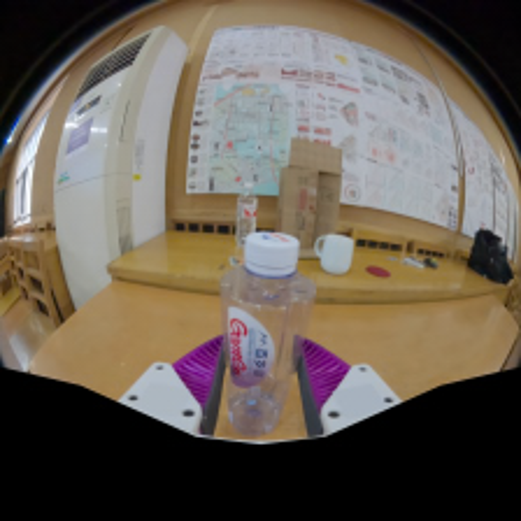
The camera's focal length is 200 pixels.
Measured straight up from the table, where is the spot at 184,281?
Its height is 2.8 cm.
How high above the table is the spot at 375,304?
It's 0.0 cm up.
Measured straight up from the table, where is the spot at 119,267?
Its height is 4.3 cm.
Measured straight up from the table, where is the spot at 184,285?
Its height is 1.6 cm.
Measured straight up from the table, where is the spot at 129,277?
It's 1.5 cm up.
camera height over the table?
It's 25.9 cm up.
